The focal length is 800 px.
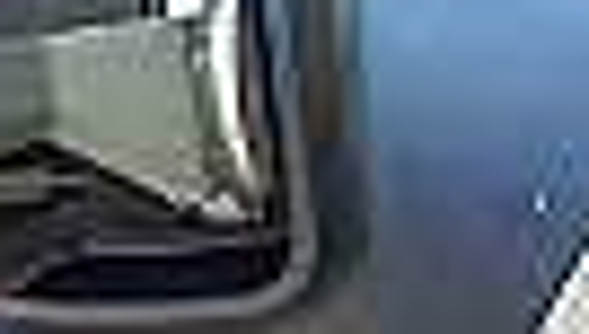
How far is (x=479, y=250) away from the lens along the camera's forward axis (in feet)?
1.250

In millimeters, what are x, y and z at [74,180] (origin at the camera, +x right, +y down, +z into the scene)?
(-78, 5, 278)

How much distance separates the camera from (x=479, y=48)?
0.374 metres

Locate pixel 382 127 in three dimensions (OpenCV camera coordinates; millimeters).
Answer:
(42, -19, 385)

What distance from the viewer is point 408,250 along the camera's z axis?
15.27 inches

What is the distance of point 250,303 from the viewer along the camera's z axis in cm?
38.9

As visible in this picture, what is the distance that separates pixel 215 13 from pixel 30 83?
0.112 meters

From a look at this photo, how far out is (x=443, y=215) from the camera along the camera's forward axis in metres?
0.382

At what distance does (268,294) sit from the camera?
1.266 feet

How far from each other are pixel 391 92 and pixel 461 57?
0.121 ft

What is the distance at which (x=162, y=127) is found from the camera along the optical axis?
304mm

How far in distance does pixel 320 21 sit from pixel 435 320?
156mm

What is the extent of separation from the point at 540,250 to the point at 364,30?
133 mm

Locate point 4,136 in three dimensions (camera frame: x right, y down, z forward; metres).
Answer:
(-0.083, -0.009, 0.223)

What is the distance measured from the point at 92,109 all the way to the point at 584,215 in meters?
0.228

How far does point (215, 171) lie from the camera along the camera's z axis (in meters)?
0.334

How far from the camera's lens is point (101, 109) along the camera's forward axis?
273 mm

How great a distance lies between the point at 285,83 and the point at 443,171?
0.086 metres
